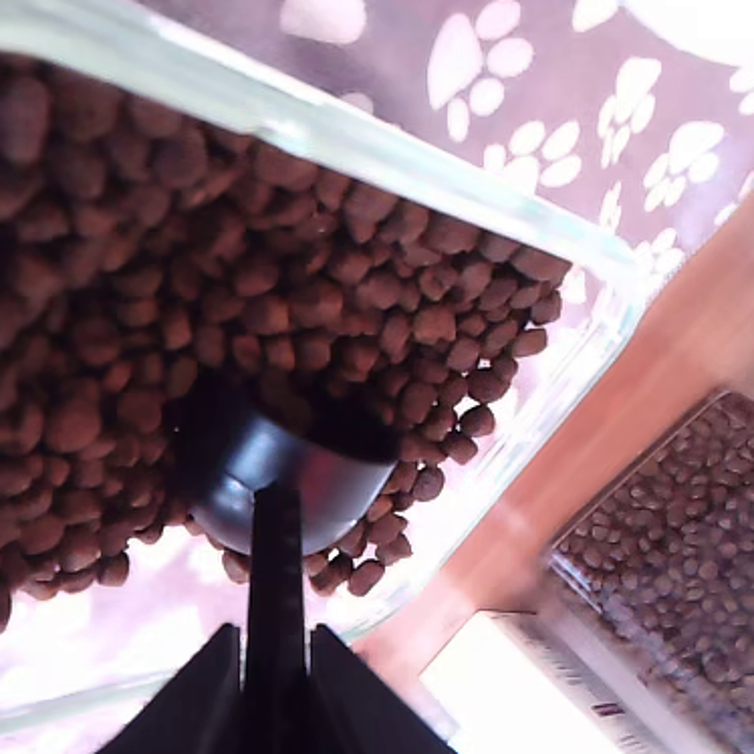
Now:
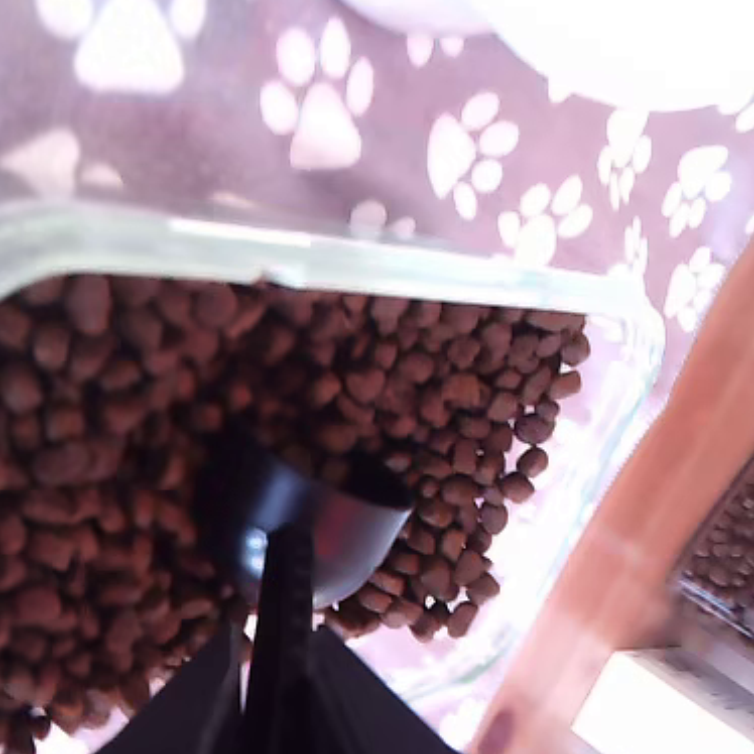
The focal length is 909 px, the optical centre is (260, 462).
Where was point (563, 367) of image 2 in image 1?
[529, 325]
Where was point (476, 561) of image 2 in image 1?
[394, 521]
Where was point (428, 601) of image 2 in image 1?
[332, 553]
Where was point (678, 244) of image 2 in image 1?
[648, 221]
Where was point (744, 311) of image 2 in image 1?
[685, 303]
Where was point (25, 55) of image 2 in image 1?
out of view
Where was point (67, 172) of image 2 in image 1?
out of view
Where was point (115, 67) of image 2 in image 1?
out of view
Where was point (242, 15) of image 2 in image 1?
out of view
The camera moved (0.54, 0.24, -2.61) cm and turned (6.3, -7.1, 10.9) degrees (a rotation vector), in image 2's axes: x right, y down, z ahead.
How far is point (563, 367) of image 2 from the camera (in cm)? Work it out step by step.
Same point in image 1: (529, 325)
Lens distortion: small
With the camera's turn undone = (529, 325) rotated by (-6.3, 7.1, -10.9) degrees = (629, 361)
Disparity in x = 629 - 563 = 66 px
Pixels from centre = 629 - 260 = 369 px
Depth = (focal length * move right - pixels from centre * move ahead) / disparity = (909 * 0.54 - 369 * (-2.61)) / 66 = (490.86 - (-963.09)) / 66 = 1453.95 / 66 = 22.0 cm
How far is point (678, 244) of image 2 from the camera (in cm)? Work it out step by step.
Same point in image 1: (648, 221)
Lens distortion: small
With the camera's turn undone = (648, 221) rotated by (-6.3, 7.1, -10.9) degrees = (729, 233)
Disparity in x = 729 - 678 = 51 px
Pixels from centre = 729 - 260 = 469 px
Depth = (focal length * move right - pixels from centre * move ahead) / disparity = (909 * 0.54 - 469 * (-2.61)) / 51 = (490.86 - (-1224.09)) / 51 = 1714.95 / 51 = 33.6 cm
